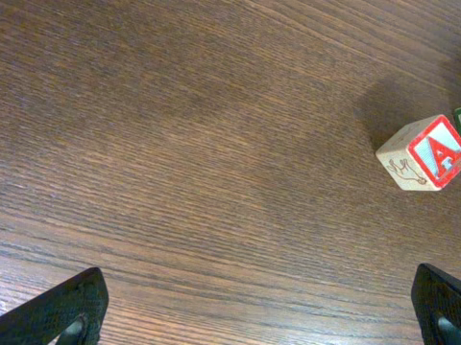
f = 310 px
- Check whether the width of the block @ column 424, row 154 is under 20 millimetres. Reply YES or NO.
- NO
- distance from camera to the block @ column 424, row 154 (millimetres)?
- 160 millimetres
